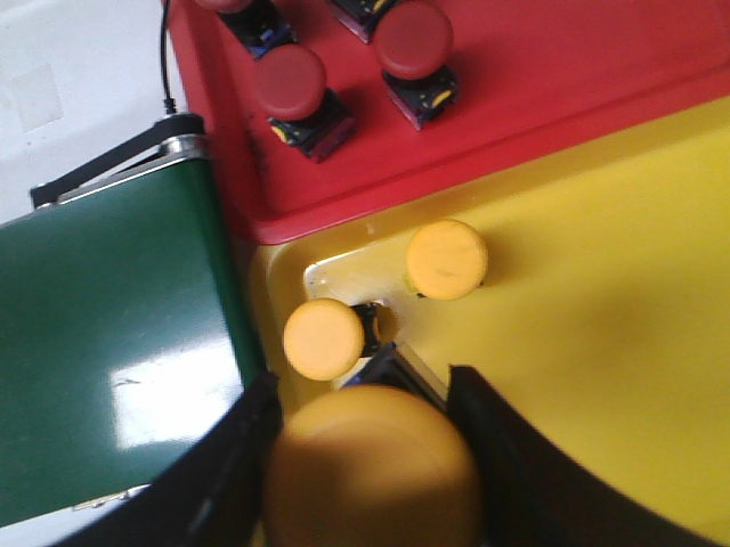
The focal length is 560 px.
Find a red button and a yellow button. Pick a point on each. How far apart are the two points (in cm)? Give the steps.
Red button: pixel (414, 34), depth ≈ 26.7 cm
Yellow button: pixel (447, 251), depth ≈ 25.6 cm
Offset in the image plane ≈ 10.4 cm
Depth offset = 26.7 - 25.6 = 1.1 cm
Straight-line distance = √(offset in the image plane² + depth offset²) = √(10.4² + 1.1²) = 10.5 cm
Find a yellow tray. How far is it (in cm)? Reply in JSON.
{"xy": [597, 324], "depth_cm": 31.4}
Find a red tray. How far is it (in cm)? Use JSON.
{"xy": [556, 74], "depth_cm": 32.9}
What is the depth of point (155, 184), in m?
0.287
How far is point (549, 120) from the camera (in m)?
0.327
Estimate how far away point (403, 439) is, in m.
0.091
